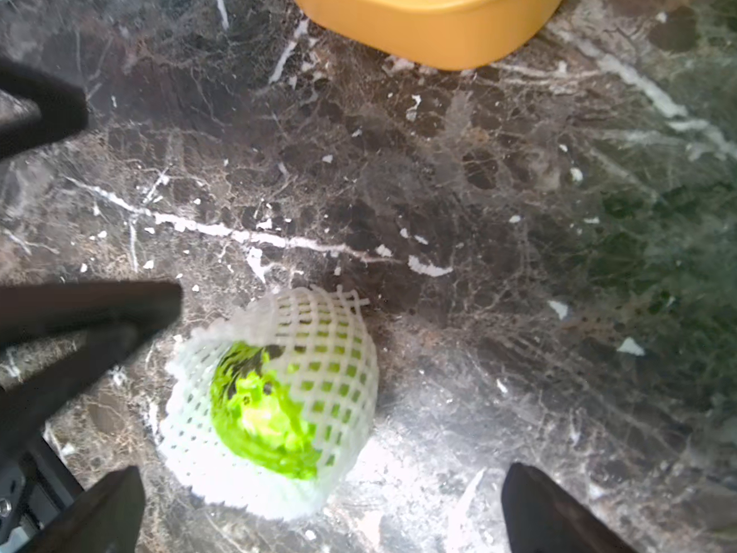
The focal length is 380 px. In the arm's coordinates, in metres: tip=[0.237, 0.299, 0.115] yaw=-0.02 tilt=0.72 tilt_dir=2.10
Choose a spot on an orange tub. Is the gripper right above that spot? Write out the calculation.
Orange tub: at (445, 0)
Spot straight below the gripper: (402, 411)
Gap right in the image ≈ 0.033 m
Gap up in the image ≈ 0.137 m
Image right, in the arm's axes = (cos(yaw), sin(yaw)) = (cos(-0.02), sin(-0.02)) = (1.000, -0.020)
Image up, in the arm's axes = (-sin(yaw), cos(yaw)) = (0.020, 1.000)
Move = gap right × image right + gap up × image up = 0.033 × (1.000, -0.020) + 0.137 × (0.020, 1.000) = (0.036, 0.136) m
Target = tip + move = (0.237, 0.299) + (0.036, 0.136) = (0.273, 0.435) m
Length of the move = √(0.036² + 0.136²) = 0.141 m
Lined up (within 0.02 m)? 0.141 ≥ 0.02, so no
